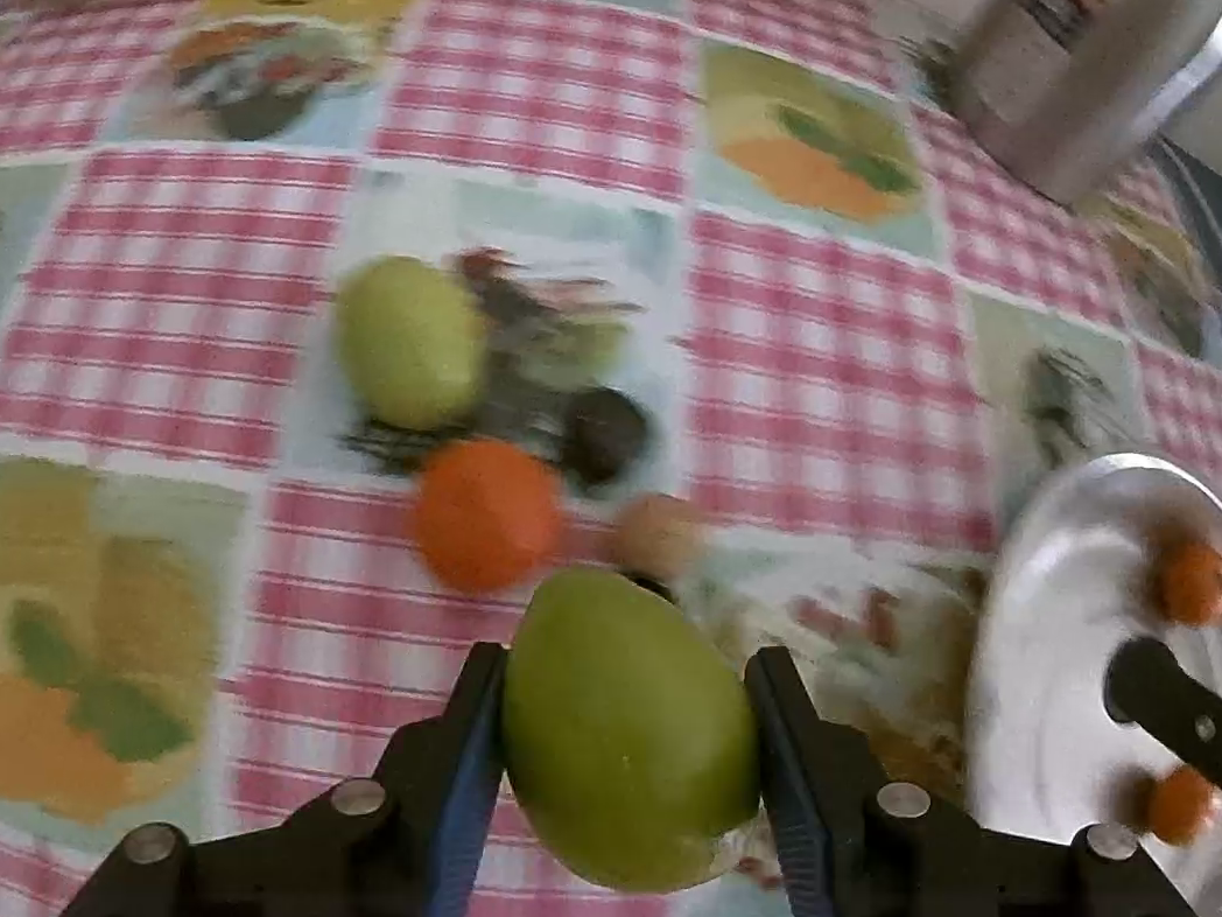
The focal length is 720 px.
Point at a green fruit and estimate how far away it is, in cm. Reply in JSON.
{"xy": [631, 740], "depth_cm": 8.7}
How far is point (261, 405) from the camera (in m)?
0.194
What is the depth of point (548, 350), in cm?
22.1
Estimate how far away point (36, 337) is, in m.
0.181
